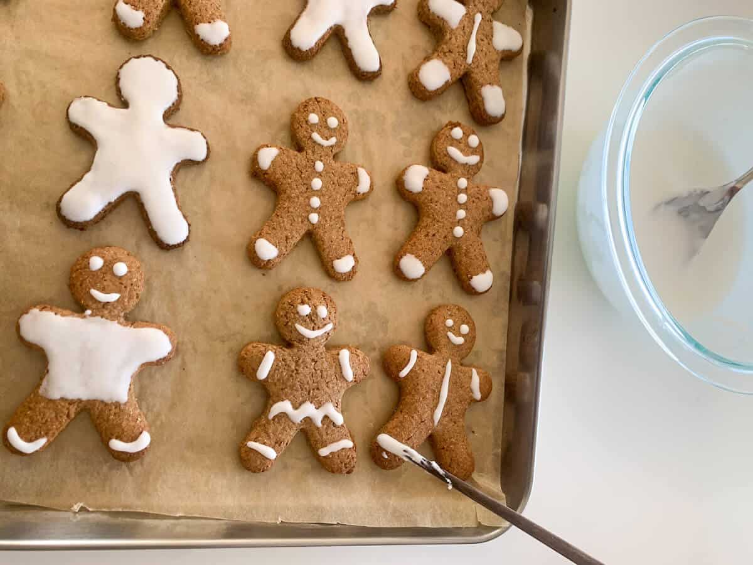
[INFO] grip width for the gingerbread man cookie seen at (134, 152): 6.5 centimetres
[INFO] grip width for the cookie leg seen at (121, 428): 2.4 centimetres
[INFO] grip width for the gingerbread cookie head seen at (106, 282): 3.5 centimetres
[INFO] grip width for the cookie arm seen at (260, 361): 1.8 centimetres
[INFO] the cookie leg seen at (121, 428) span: 3.4 centimetres
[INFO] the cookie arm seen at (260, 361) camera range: 54.2 centimetres
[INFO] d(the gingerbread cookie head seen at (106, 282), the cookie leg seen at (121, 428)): 6.9 centimetres
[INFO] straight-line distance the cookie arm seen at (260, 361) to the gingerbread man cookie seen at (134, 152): 11.9 centimetres
